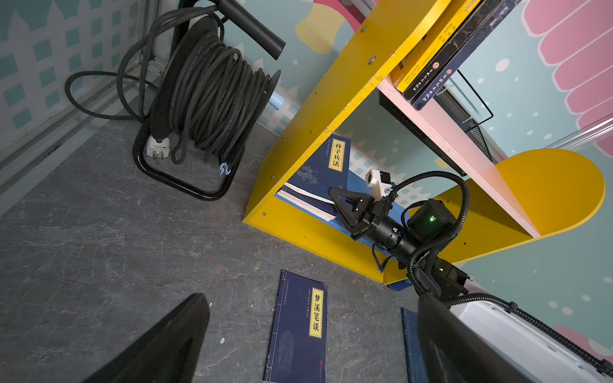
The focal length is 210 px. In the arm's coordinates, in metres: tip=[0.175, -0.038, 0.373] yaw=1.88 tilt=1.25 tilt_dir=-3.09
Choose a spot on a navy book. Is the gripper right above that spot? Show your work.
Navy book: at (297, 346)
Going straight down, the gripper lands at: (165, 355)
Gap right in the image ≈ 0.232 m
Gap up in the image ≈ 0.020 m
Image right, in the arm's axes = (cos(yaw), sin(yaw)) = (cos(1.88), sin(1.88)) = (-0.304, 0.953)
Image up, in the arm's axes = (-sin(yaw), cos(yaw)) = (-0.953, -0.304)
Move = gap right × image right + gap up × image up = 0.232 × (-0.304, 0.953) + 0.020 × (-0.953, -0.304) = (-0.090, 0.215) m
Goal = tip + move = (0.175, -0.038) + (-0.090, 0.215) = (0.085, 0.177) m
Length of the move = √((-0.090)² + 0.215²) = 0.233 m
Lined up (within 0.02 m)? 0.233 ≥ 0.02, so no
